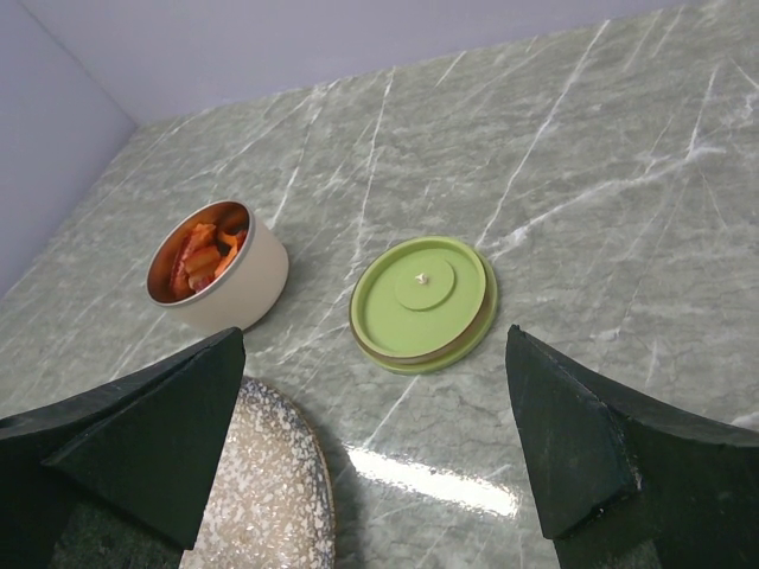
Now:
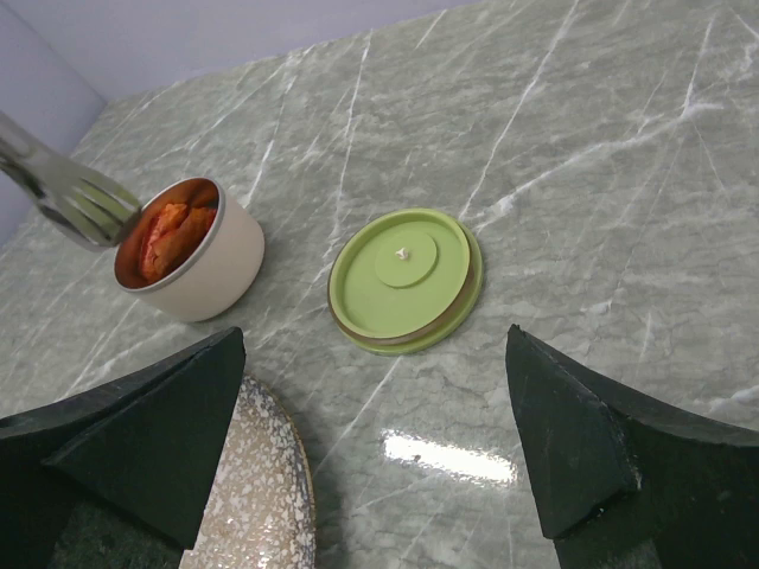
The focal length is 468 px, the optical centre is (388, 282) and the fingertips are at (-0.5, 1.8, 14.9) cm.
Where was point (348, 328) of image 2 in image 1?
[368, 347]
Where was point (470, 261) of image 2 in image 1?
[486, 288]
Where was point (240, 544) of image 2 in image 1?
[260, 551]
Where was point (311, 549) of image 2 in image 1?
[330, 556]
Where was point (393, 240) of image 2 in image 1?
[412, 265]
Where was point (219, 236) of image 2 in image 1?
[248, 256]
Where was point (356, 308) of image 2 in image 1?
[376, 329]
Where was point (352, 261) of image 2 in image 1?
[373, 284]
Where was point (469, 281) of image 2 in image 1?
[484, 306]
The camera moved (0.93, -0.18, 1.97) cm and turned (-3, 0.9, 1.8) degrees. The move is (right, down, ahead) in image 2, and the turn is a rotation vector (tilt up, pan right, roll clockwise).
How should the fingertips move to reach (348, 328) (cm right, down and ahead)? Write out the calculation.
In image 1: (368, 347)
Lens distortion: small, but the shift is too small to rely on once the turn is undone
Depth ≈ 31.5 cm
Right of the camera = (x − centre x) × depth / focal length = (348 − 388) × 31.5 / 468 = -2.7 cm
Down from the camera = (y − centre y) × depth / focal length = (328 − 282) × 31.5 / 468 = 3.1 cm
From the fingertips = (right, down, depth) − fingertips = (-2.7, 3.1, 31.5) − (-0.5, 1.8, 14.9) = (-2.2, 1.3, 16.6) cm
Would the fingertips close on that exact spot? no
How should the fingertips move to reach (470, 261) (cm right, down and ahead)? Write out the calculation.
In image 1: (486, 288)
Lens distortion: small
Without the rotation = (486, 288) rotated by (3, -0.9, -1.8) degrees = (478, 261)
Disparity in x = 478 − 470 = 8 px, too small to triangulate
Depth ≈ 30.3 cm
Right of the camera = (x − centre x) × depth / focal length = (470 − 388) × 30.3 / 468 = 5.3 cm
Down from the camera = (y − centre y) × depth / focal length = (261 − 282) × 30.3 / 468 = -1.4 cm
From the fingertips = (right, down, depth) − fingertips = (5.3, -1.4, 30.3) − (-0.5, 1.8, 14.9) = (5.8, -3.2, 15.4) cm
Would the fingertips close on that exact spot? no
